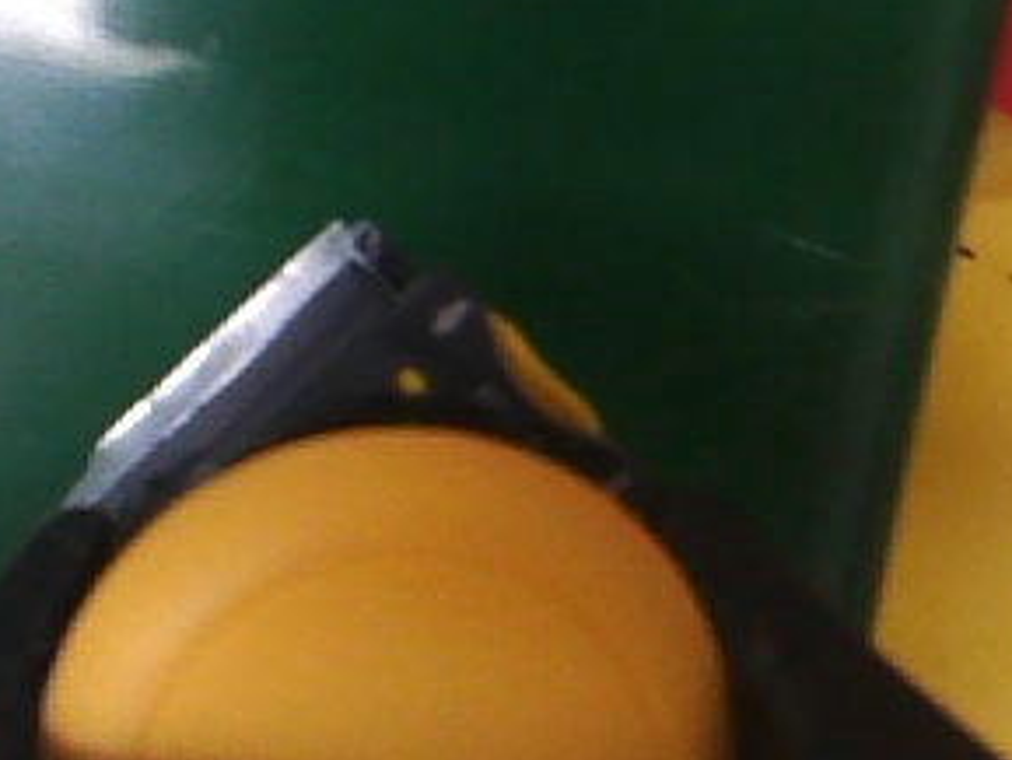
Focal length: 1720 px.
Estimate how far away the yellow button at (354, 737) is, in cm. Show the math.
Real span: about 3.5 cm
Endpoints: (43, 737), (726, 737)
Span in pixels = 726 - 43 = 683 px
Distance = focal length * real span / span in pixels = 1720 * 3.5 / 683 = 8.8 cm
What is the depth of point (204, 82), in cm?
22.0
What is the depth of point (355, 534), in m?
0.090
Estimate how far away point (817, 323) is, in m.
0.228
